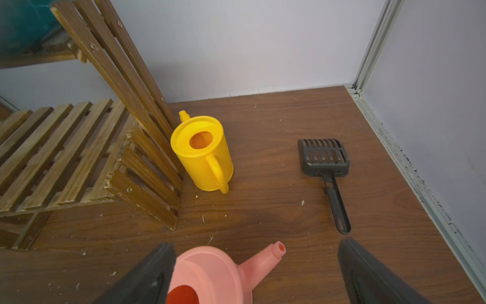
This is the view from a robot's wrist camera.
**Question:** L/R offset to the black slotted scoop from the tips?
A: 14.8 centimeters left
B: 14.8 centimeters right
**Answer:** B

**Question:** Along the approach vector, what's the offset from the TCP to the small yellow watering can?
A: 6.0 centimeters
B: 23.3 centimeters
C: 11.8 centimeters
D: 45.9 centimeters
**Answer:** B

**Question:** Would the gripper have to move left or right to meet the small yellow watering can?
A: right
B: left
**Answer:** B

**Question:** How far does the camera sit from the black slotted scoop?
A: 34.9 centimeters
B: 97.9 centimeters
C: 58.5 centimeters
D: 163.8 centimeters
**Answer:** A

